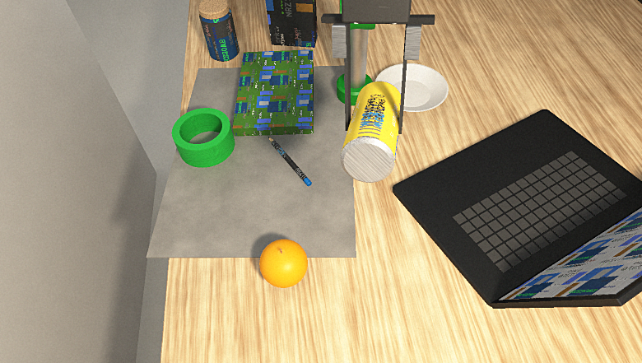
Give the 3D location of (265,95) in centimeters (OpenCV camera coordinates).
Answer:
(-10.9, -17.0, 87.3)

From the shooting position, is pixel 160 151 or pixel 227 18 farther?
pixel 160 151

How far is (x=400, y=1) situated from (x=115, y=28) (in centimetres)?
253.9

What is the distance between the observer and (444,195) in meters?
0.731

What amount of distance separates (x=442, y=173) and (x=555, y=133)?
0.232 meters

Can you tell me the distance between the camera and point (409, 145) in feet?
2.674

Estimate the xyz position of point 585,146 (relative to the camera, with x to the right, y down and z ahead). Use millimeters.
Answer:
(463, -62, 785)

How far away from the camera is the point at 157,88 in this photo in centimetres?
216.8

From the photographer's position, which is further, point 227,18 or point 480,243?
point 227,18

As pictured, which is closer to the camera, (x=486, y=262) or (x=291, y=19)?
(x=486, y=262)

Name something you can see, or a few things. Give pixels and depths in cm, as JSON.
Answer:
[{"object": "jar", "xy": [218, 29], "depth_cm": 90.9}, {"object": "can", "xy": [372, 133], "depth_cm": 42.3}, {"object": "pen", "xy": [290, 162], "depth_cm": 78.5}]

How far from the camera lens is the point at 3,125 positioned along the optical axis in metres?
0.887

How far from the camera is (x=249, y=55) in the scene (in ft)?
3.115

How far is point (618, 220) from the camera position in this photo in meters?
0.693

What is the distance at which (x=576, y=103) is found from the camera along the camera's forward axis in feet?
2.843

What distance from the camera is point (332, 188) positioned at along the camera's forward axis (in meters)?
0.760

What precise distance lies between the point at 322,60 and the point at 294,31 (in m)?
0.088

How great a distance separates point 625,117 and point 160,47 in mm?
2176
